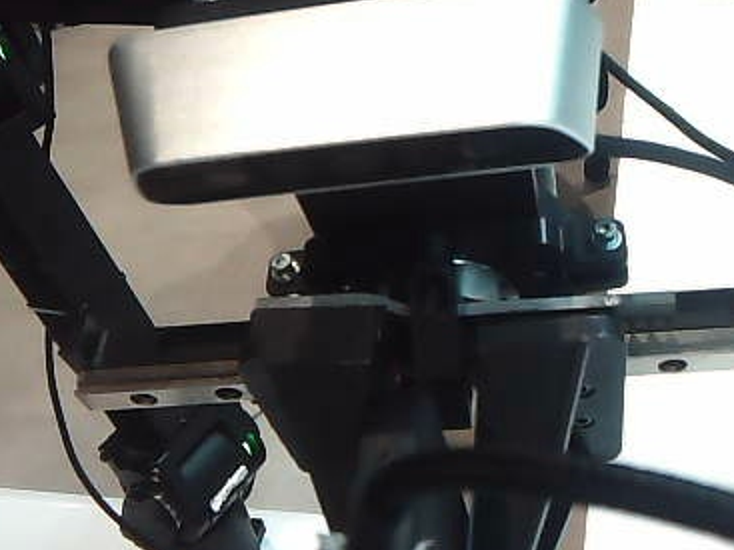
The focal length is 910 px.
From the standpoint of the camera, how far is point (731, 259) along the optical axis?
76.7 cm

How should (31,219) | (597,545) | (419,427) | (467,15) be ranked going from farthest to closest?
(597,545), (31,219), (419,427), (467,15)

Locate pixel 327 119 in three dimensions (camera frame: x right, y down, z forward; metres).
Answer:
(-0.006, -0.023, 0.131)

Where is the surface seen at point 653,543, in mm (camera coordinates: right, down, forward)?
(183, 171, 583)

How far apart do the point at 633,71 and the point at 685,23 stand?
0.459ft

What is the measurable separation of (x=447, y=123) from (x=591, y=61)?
2.6 centimetres

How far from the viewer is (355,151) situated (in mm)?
131

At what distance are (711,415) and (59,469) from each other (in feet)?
4.855

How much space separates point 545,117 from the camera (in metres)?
0.128

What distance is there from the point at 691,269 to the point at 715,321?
24.00 inches

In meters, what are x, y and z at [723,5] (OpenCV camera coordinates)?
(0.468, -0.355, 1.145)

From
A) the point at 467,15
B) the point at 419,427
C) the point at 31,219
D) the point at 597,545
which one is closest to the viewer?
the point at 467,15

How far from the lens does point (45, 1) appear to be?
324mm

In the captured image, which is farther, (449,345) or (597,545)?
(597,545)

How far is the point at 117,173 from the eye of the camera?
9.123ft

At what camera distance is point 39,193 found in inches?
18.35

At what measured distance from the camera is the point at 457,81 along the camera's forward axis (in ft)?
0.425

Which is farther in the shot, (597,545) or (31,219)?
(597,545)

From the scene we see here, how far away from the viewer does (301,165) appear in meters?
0.133

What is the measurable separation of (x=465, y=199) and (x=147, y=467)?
1.315 feet

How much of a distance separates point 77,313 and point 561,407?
361 millimetres

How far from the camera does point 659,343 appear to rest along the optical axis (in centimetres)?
19.8

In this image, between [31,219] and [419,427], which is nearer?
[419,427]
